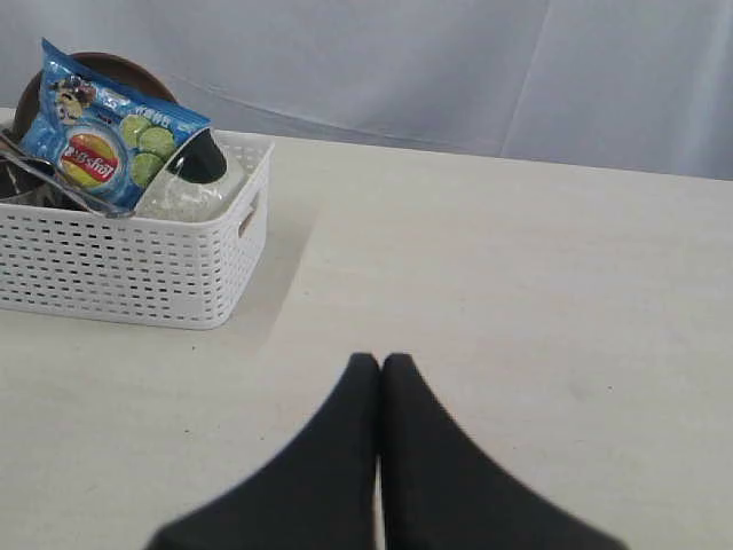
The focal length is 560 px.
Camera distance of the spot at (652,258)? (in mm)
approximately 495mm
Quick one: depth of the basket seen at (139,267)? (in mm)
approximately 365mm
What distance separates the basket seen at (139,267) from the spot at (316,88)? (in mm)
approximately 615mm
Checking: how far is the spot at (553,34) from the spot at (652,258)? (in mm)
approximately 445mm
Taking depth into account, what's the distance between the spot at (21,321) and the spot at (706,124)? (in mm)
approximately 897mm
What is the Euclidean distance between the spot at (695,487) and the spot at (473,511)? (in mm)
approximately 310mm
I'd like the distance from the camera to the spot at (316,88). (in mm)
approximately 911mm
Looking at this photo, would you say the spot at (695,487) is nearer to the camera than the spot at (553,34)? Yes or no?
yes
